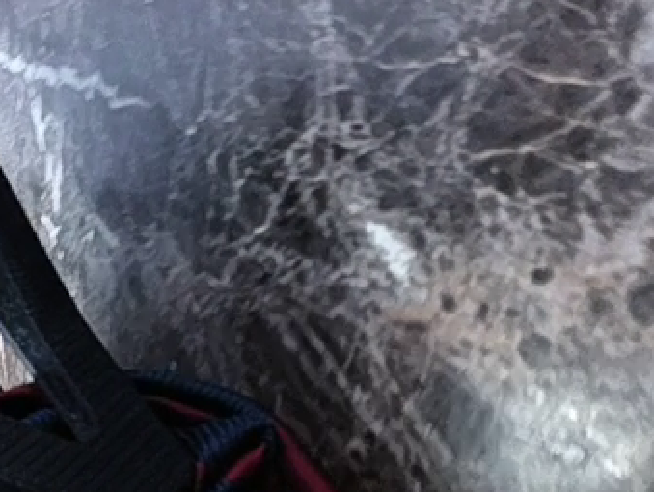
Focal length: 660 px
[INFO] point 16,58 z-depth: 21.4 centimetres
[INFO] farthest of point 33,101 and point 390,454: point 33,101
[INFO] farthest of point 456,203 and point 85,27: point 85,27
